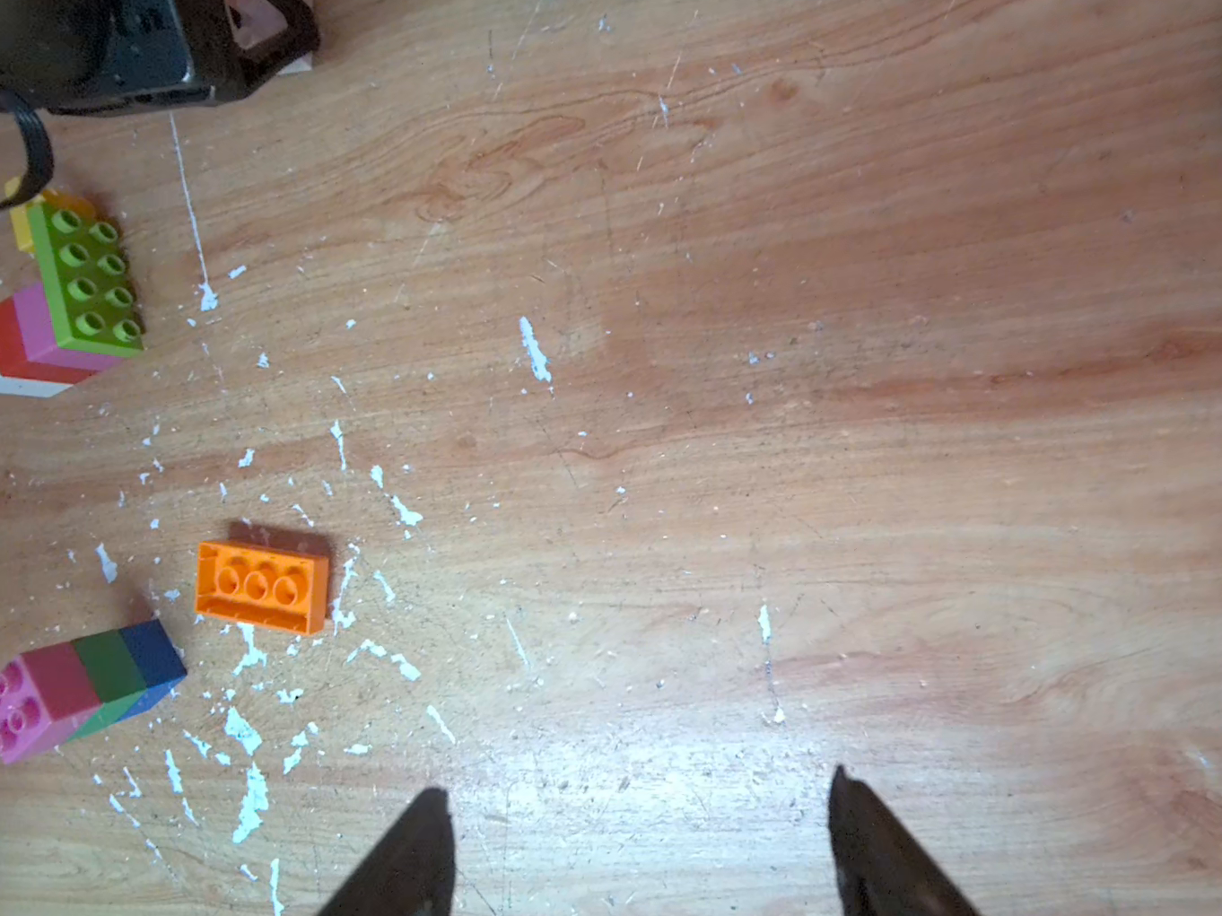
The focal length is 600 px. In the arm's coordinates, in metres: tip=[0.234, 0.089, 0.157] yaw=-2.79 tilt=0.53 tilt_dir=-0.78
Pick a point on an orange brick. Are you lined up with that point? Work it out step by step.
Orange brick: pixel (258, 588)
Going straight down, the gripper lands at: (735, 615)
Gap right in the image ≈ -0.218 m
Gap up in the image ≈ 0.000 m
Image right, in the arm's axes = (cos(yaw), sin(yaw)) = (cos(-2.79), sin(-2.79)) = (-0.939, -0.344)
Image up, in the arm's axes = (-sin(yaw), cos(yaw)) = (0.344, -0.939)
Move = gap right × image right + gap up × image up = -0.218 × (-0.939, -0.344) + 0.000 × (0.344, -0.939) = (0.205, 0.075) m
Goal = tip + move = (0.234, 0.089) + (0.205, 0.075) = (0.439, 0.164) m
Distance to move = √(0.205² + 0.075²) = 0.218 m
Lined up (within 0.02 m)? 0.218 ≥ 0.02, so no
